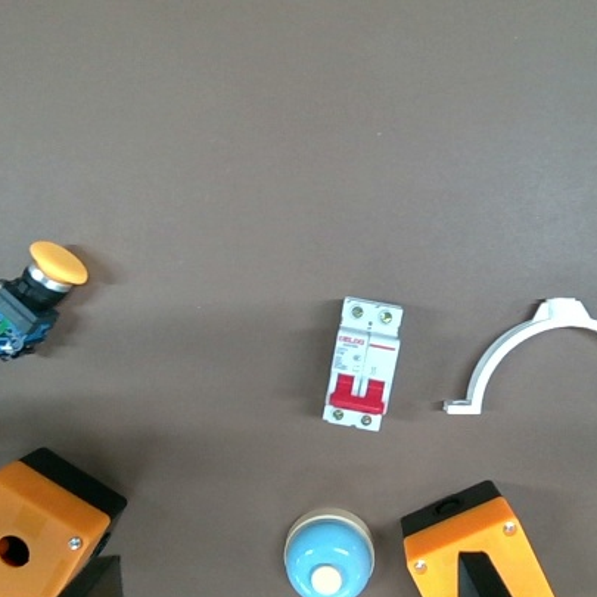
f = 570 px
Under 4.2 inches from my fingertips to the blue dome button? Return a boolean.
false
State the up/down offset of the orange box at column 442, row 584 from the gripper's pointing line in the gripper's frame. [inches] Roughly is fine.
down 4 inches
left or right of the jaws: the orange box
right
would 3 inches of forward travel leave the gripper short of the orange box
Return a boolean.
true
